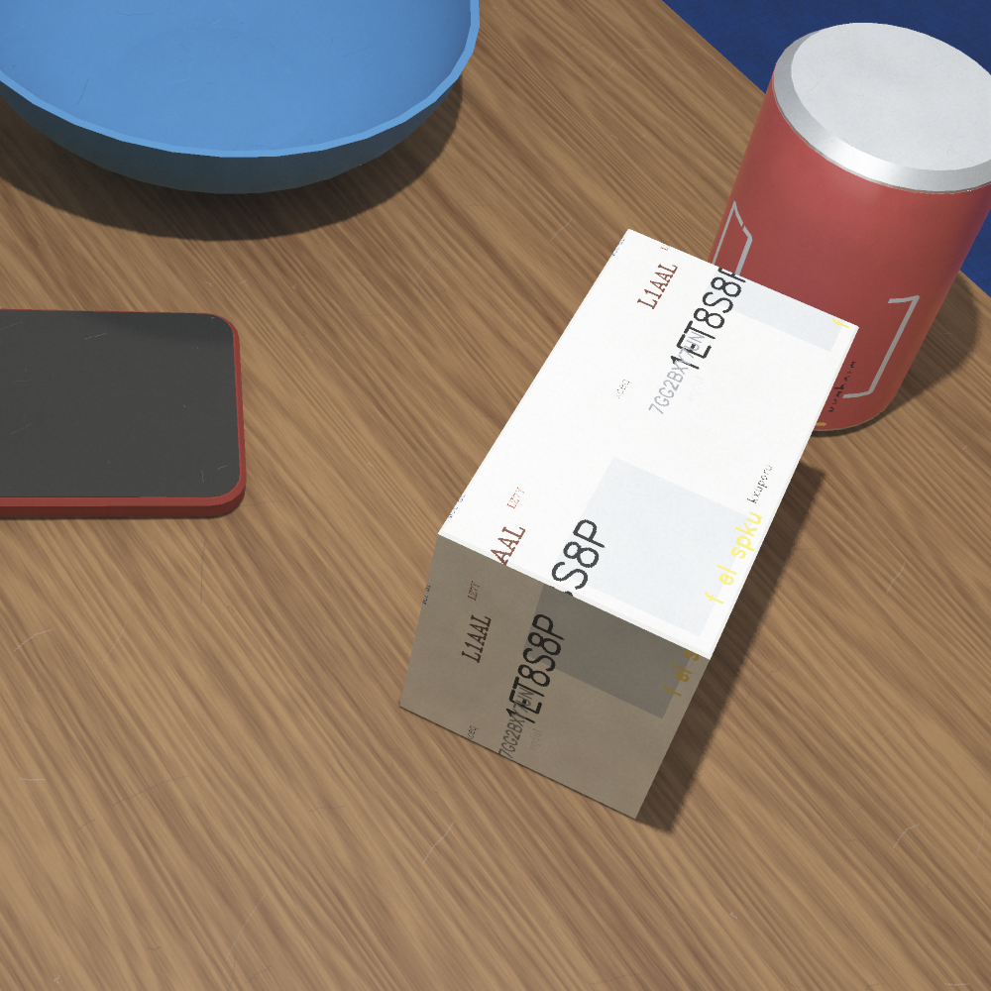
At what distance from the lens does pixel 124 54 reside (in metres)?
0.61

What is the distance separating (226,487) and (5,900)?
13.4cm

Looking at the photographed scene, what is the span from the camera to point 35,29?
0.59m

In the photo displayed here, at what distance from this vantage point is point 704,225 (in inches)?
24.02

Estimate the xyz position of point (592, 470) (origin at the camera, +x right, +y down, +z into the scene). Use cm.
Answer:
(2.4, -0.6, 42.4)

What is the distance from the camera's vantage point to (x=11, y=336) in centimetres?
51.4

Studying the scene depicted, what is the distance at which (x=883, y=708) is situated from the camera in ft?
1.61

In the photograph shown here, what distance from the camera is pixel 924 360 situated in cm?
58.5

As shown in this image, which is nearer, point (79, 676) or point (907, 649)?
point (79, 676)

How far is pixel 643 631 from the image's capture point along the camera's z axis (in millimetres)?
398

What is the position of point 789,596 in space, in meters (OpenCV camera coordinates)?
(0.088, 0.030, 0.511)

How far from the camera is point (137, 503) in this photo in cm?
48.5

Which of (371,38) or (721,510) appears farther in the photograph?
(371,38)

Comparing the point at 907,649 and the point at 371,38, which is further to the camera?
the point at 371,38

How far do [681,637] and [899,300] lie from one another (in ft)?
0.53

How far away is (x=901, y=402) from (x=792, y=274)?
8.7cm

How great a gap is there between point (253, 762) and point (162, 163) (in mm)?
191

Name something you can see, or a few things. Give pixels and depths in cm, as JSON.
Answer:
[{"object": "can", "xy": [863, 194], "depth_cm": 47.5}]
